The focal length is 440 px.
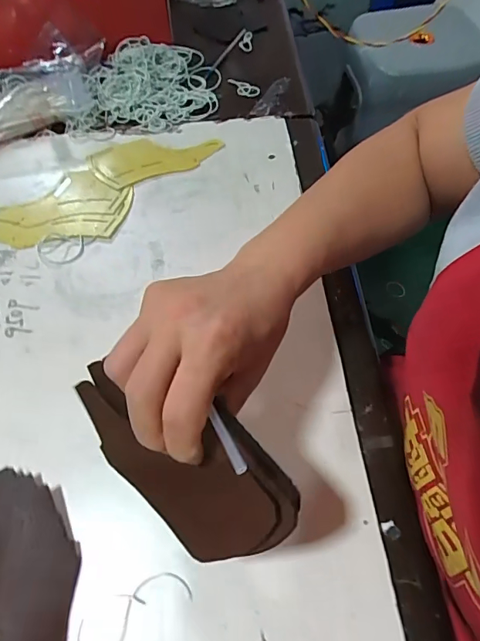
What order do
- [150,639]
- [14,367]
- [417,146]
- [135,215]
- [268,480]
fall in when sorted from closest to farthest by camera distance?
[268,480] → [150,639] → [417,146] → [14,367] → [135,215]

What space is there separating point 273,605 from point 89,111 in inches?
21.44

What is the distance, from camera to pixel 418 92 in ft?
3.61

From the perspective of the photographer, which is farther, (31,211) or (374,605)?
(31,211)

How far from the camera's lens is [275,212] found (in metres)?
0.45

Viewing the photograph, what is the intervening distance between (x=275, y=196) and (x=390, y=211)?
154 mm

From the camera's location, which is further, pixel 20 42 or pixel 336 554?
pixel 20 42

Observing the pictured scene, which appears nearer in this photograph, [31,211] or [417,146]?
[417,146]

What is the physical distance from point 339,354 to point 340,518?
4.92 inches

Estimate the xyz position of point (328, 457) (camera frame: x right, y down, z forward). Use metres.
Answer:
(0.066, 0.102, 0.325)

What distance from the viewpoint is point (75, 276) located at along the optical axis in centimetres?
41.9

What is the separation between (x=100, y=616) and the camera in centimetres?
28.1

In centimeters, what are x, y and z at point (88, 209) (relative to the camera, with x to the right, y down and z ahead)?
(-15.9, -11.6, 45.9)

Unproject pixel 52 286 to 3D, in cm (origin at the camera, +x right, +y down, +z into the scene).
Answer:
(-17.8, -3.2, 41.5)

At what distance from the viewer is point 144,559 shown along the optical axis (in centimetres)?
29.6

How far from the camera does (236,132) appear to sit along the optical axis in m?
0.52

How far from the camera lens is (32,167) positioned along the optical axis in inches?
19.45

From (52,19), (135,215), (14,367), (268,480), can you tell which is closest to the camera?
(268,480)

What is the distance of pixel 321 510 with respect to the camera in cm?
30.7

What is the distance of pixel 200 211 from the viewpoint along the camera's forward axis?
0.45 meters

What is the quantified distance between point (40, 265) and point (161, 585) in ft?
0.99

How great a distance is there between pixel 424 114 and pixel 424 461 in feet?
0.85

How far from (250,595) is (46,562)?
0.14m
